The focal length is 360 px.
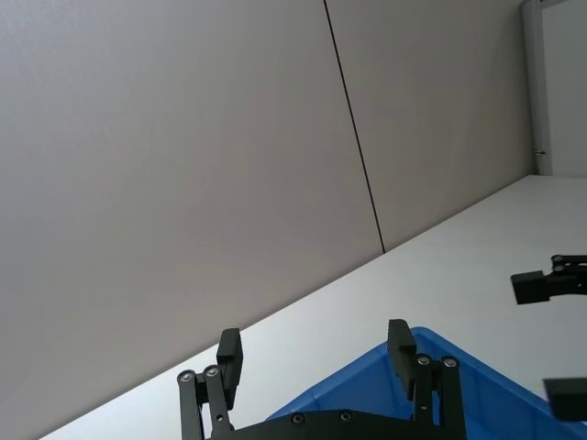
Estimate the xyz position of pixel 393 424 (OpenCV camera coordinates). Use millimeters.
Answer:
(33, 70, 120)

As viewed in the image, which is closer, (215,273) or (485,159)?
(215,273)

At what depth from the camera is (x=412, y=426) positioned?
0.12 metres

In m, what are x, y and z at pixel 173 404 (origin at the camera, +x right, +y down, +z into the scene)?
(-0.144, 0.226, 0.426)

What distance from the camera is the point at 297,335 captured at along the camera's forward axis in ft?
1.61

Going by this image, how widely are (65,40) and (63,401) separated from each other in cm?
42.7

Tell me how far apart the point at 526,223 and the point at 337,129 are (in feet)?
1.16

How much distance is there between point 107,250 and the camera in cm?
44.2

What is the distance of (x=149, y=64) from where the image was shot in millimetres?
438

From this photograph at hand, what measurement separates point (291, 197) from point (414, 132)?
0.26 meters

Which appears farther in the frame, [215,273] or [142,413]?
[215,273]

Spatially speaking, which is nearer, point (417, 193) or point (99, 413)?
point (99, 413)

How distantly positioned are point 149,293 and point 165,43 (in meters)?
0.32

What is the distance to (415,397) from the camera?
14.0cm

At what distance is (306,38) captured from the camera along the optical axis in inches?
20.51

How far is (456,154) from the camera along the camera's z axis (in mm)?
677

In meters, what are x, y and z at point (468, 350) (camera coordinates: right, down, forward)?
(0.186, 0.146, 0.385)

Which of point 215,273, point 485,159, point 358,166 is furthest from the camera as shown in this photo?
point 485,159

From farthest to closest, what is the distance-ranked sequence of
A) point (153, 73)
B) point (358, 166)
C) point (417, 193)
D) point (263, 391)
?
point (417, 193), point (358, 166), point (153, 73), point (263, 391)

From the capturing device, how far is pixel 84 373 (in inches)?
17.64

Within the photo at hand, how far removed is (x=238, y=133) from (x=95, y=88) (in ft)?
0.58

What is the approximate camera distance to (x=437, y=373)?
148 mm

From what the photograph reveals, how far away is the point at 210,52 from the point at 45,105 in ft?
0.66
